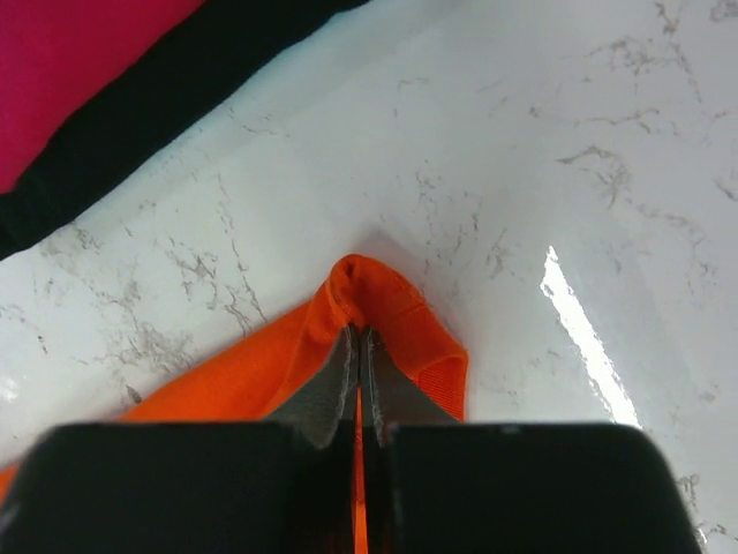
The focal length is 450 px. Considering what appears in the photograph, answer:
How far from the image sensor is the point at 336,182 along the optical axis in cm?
15.6

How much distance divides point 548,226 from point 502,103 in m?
0.040

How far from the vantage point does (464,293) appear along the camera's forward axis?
152 mm

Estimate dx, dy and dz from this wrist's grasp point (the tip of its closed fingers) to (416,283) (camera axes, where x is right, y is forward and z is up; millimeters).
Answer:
(19, 7, 19)

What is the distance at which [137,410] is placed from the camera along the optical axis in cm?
19.7

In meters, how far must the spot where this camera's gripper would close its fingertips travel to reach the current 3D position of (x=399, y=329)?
0.013

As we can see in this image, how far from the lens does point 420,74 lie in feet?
0.463

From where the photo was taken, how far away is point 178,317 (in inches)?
7.35

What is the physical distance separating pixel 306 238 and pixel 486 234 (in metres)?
0.063

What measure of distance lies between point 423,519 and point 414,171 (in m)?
0.129

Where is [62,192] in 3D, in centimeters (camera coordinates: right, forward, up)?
(-10.8, 15.8, 3.0)

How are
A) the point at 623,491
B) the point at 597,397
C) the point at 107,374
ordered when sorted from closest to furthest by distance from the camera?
the point at 623,491
the point at 597,397
the point at 107,374

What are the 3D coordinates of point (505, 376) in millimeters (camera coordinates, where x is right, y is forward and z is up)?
(47, 154, -34)

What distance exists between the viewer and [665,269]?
134 mm

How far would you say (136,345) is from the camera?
0.196m

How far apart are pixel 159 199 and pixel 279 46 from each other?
8.3 cm

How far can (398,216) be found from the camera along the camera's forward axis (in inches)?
6.01

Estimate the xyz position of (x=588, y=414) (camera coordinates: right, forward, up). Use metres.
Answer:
(0.074, 0.149, -0.046)

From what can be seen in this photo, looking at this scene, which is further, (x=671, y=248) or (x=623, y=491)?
(x=671, y=248)

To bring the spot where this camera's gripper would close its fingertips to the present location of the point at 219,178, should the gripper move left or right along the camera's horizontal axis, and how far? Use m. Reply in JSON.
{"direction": "left", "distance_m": 0.053}

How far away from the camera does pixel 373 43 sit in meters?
0.143

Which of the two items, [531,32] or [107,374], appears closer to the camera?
[531,32]

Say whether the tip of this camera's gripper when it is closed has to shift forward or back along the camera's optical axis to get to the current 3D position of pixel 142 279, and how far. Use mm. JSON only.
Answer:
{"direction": "forward", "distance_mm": 39}

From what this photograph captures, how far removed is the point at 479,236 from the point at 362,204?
0.133 ft

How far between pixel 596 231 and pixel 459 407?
0.073m

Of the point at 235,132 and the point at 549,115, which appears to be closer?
the point at 549,115

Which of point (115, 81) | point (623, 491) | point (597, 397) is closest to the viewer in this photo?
point (623, 491)
